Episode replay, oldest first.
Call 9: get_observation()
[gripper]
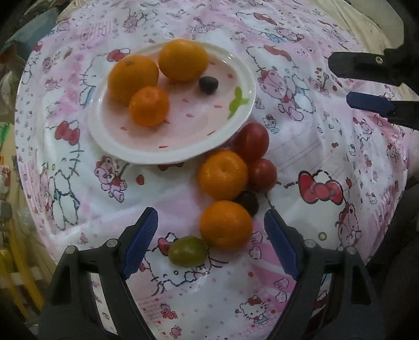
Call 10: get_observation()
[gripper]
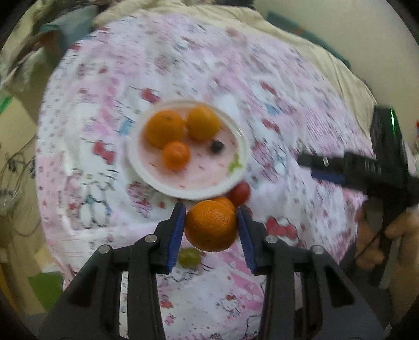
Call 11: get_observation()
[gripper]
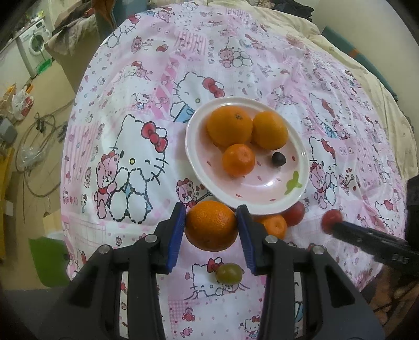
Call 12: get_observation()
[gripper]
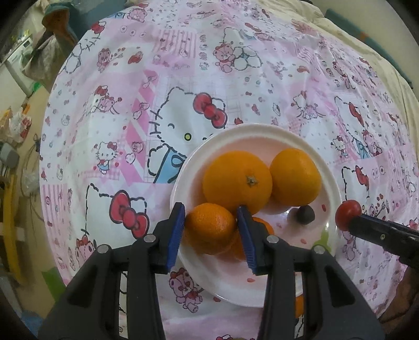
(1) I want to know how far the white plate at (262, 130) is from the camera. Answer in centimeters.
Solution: About 18.0 centimeters
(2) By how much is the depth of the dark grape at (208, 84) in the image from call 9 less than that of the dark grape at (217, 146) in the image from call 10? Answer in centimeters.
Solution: 10.0 centimeters
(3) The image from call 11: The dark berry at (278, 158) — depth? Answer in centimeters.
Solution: About 23.5 centimeters
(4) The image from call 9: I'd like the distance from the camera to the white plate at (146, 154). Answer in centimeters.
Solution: About 13.7 centimeters
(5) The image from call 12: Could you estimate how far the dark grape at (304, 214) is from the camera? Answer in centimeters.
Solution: About 15.3 centimeters
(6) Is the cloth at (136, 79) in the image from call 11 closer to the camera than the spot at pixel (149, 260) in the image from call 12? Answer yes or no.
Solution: No
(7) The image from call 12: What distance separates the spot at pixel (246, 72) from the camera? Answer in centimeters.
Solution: About 21.6 centimeters
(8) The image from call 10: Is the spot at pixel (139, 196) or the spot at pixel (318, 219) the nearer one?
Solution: The spot at pixel (139, 196)
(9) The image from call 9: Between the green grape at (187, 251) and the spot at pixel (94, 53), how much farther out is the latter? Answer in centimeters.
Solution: About 7.1 centimeters
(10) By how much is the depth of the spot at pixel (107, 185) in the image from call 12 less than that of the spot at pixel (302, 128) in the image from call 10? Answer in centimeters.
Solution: 21.7 centimeters
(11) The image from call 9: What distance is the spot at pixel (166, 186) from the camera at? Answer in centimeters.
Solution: About 14.9 centimeters
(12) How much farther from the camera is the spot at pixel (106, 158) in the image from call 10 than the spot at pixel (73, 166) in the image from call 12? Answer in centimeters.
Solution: 6.1 centimeters
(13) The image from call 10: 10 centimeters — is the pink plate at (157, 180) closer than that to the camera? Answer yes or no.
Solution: No
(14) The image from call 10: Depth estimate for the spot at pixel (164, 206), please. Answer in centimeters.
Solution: About 21.6 centimeters
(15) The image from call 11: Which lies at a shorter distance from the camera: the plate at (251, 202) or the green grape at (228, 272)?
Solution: The green grape
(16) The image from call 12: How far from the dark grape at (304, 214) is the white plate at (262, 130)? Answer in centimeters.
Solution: About 10.9 centimeters
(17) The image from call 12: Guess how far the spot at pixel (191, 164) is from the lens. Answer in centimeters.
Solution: About 15.2 centimeters
